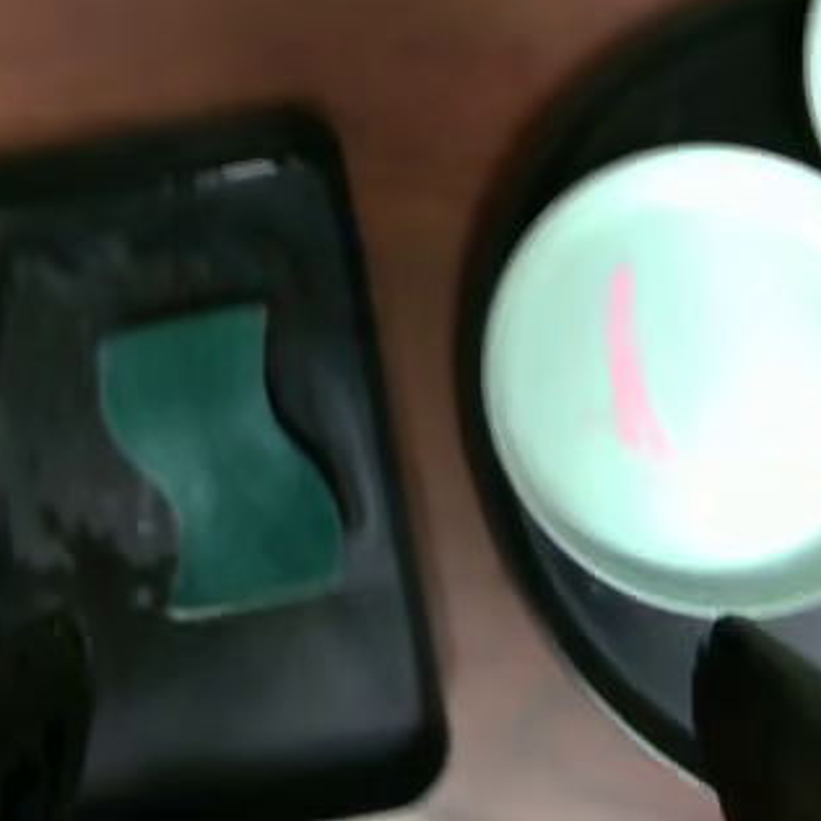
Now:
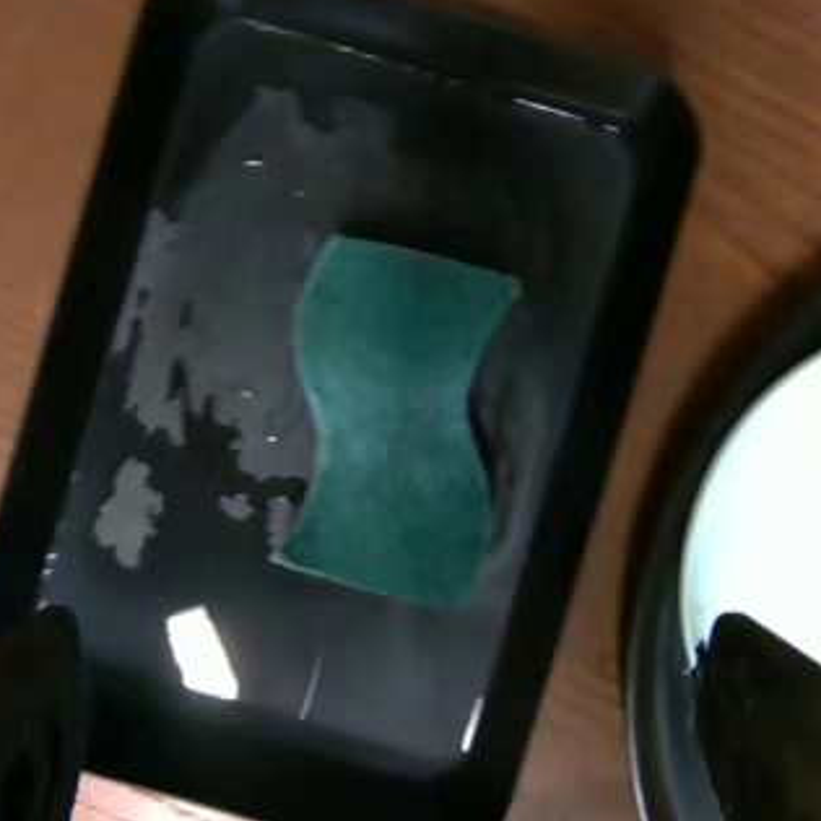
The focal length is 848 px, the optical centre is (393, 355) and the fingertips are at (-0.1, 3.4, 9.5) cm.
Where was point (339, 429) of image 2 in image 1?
[179, 487]
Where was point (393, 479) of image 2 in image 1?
[233, 503]
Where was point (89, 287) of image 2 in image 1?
out of view
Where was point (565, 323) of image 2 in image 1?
[329, 318]
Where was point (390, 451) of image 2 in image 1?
[218, 482]
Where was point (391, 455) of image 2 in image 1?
[221, 485]
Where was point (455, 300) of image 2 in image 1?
[215, 341]
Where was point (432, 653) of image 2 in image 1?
[355, 636]
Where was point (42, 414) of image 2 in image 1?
out of view
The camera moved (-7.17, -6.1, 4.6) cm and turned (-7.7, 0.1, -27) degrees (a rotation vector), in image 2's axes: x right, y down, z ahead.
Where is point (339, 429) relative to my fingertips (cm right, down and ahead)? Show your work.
In image 1: (179, 487)
Lens distortion: small
With the camera's turn undone = (179, 487) rotated by (7.7, -0.1, 27) degrees = (168, 265)
Parallax in x = 168 - 339 = -171 px
Pixels from centre = 168 - 393 = -225 px
Depth = (focal length × move right - pixels from centre × move ahead) / parallax = (848 × (-7.17) - (-225) × 4.6) / (-171) = (-6080.16 - (-1035)) / (-171) = -5045.16 / (-171) = 29.5 cm
Right of the camera = (x - centre x) × depth / focal length = (339 - 393) × 29.5 / 848 = -1.9 cm
Down from the camera = (y - centre y) × depth / focal length = (429 - 355) × 29.5 / 848 = 2.6 cm
From the fingertips = (right, down, depth) - fingertips = (-1.9, 2.6, 29.5) - (-0.1, 3.4, 9.5) = (-1.8, -0.8, 20.0) cm
Would closing now pinch that exact spot? no
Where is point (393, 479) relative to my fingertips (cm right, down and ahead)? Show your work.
In image 1: (233, 503)
Lens distortion: small
With the camera's turn undone = (233, 503) rotated by (7.7, -0.1, 27) degrees = (210, 304)
Parallax in x = 210 - 393 = -183 px
Pixels from centre = 210 - 393 = -183 px
Depth = (focal length × move right - pixels from centre × move ahead) / parallax = (848 × (-7.17) - (-183) × 4.6) / (-183) = (-6080.16 - (-841.8)) / (-183) = -5238.36 / (-183) = 28.6 cm
Right of the camera = (x - centre x) × depth / focal length = (393 - 393) × 28.6 / 848 = 0.0 cm
Down from the camera = (y - centre y) × depth / focal length = (479 - 355) × 28.6 / 848 = 4.2 cm
From the fingertips = (right, down, depth) - fingertips = (0.0, 4.2, 28.6) - (-0.1, 3.4, 9.5) = (0.1, 0.8, 19.1) cm
Would closing now pinch that exact spot? no
